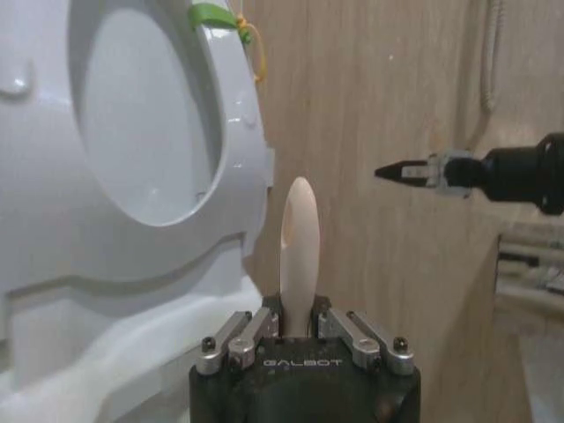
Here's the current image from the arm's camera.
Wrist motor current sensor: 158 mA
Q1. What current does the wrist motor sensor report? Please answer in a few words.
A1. 158 mA

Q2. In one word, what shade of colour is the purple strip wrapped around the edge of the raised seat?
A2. Green

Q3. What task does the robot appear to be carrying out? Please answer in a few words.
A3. Apparently cleaning a toilet

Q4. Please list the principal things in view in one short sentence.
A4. In view are a toilet with a strip and a cord attached, a gripper holding a pale handle, a second gripper and a wood-patterned wall.

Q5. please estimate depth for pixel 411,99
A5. approx. 26.2 inches

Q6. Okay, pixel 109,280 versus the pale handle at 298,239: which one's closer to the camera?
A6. the pale handle at 298,239

